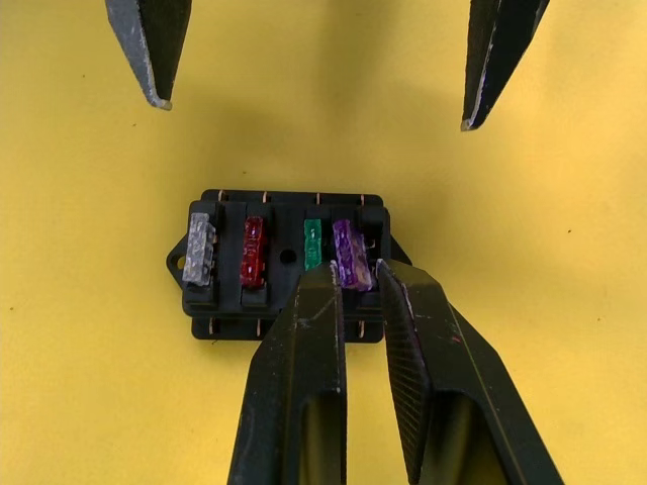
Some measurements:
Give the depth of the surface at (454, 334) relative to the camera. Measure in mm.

67 mm

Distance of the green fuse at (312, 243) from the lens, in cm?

12 cm

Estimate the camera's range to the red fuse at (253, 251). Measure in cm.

12 cm

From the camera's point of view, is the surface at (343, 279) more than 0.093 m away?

yep

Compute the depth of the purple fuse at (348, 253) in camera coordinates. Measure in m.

0.12 m

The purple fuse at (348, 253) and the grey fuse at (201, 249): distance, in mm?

43 mm

